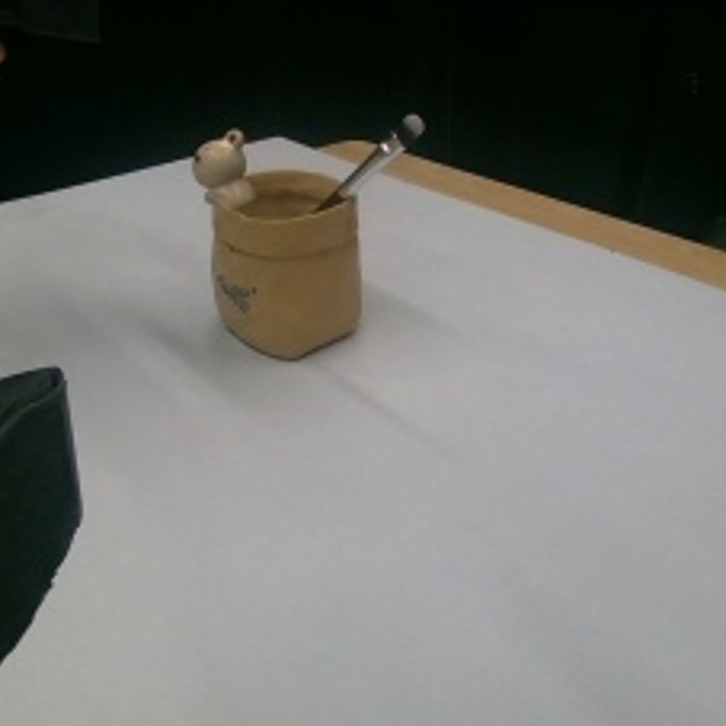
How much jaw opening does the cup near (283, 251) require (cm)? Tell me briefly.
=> The width of the cup near (283, 251) is 8 cm.
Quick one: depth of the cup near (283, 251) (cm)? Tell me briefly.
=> The range from the camera to the cup near (283, 251) is 33 cm.
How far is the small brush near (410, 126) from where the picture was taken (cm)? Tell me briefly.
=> The estimated depth of the small brush near (410, 126) from the camera is 31 cm.
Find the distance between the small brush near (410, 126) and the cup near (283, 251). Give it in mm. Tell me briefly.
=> Between the small brush near (410, 126) and the cup near (283, 251), the distance is 82 mm.
